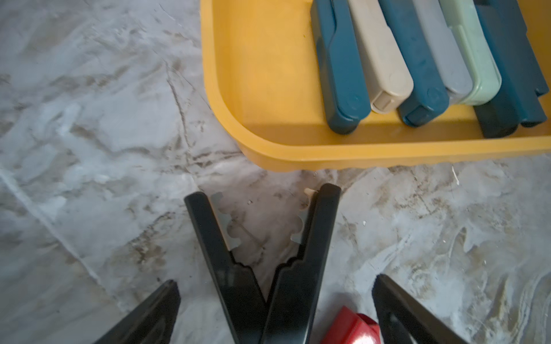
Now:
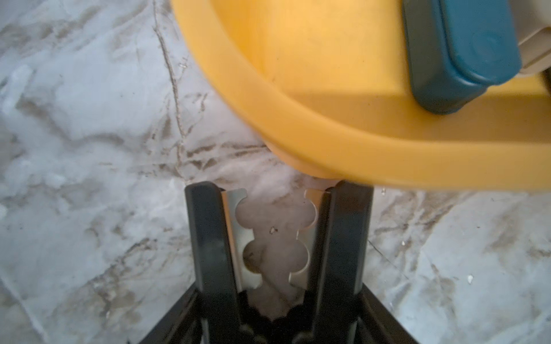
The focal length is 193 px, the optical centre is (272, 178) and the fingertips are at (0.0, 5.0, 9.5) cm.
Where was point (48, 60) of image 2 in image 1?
[92, 100]
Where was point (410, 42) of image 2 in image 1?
[323, 94]
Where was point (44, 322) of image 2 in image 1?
[98, 271]
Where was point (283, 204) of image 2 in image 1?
[255, 186]
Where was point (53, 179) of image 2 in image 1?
[100, 178]
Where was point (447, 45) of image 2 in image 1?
[336, 101]
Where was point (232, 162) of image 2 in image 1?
[222, 163]
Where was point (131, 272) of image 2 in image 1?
[158, 234]
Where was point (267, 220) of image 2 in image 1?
[246, 196]
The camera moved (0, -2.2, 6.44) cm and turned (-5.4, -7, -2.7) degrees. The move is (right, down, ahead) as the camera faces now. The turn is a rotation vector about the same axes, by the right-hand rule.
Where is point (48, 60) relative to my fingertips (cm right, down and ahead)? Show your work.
Same point in image 1: (92, 100)
Lens distortion: small
Corrected for the turn = (92, 100) rotated by (5.4, 7, 2.7) degrees = (129, 79)
Disparity in x = 129 - 48 = 81 px
Pixels from centre = 129 - 272 = -143 px
Depth = (focal length × move right - pixels from centre × move ahead) / disparity = (193 × 0 - (-143) × 6.44) / 81 = (0 - (-920.92)) / 81 = 920.92 / 81 = 11.4 cm
Right of the camera ≈ -13.2 cm
Down from the camera ≈ -6.6 cm
Offset = (right, down, depth) - fingertips = (-13.2, -6.6, 11.4) - (0.0, 5.0, 9.5) = (-13.2, -11.6, 1.9) cm
Between the fingers? no
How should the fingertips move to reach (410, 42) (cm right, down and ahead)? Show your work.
Same point in image 1: (323, 94)
Lens distortion: small
Corrected for the turn = (323, 94) rotated by (5.4, 7, 2.7) degrees = (357, 70)
Disparity in x = 357 - 410 = -53 px
Pixels from centre = 357 - 272 = 85 px
Depth = (focal length × move right - pixels from centre × move ahead) / disparity = (193 × 0 - 85 × 6.44) / (-53) = (0 - 547.4) / (-53) = -547.4 / (-53) = 10.3 cm
Right of the camera ≈ 7.4 cm
Down from the camera ≈ -6.8 cm
Offset = (right, down, depth) - fingertips = (7.4, -6.8, 10.3) - (0.0, 5.0, 9.5) = (7.4, -11.8, 0.8) cm
Between the fingers? no
